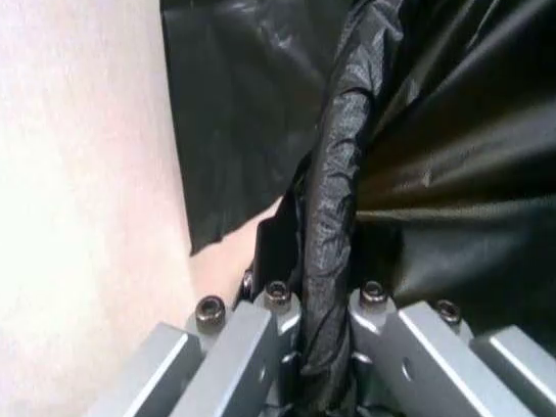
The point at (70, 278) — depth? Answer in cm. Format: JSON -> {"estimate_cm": 24.5}
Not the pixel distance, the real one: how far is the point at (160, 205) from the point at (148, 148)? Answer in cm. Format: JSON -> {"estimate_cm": 3.7}
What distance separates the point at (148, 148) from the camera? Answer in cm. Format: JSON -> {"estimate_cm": 24.3}
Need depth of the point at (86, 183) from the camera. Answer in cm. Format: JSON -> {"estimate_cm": 23.0}
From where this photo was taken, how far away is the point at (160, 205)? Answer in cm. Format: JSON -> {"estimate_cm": 26.1}
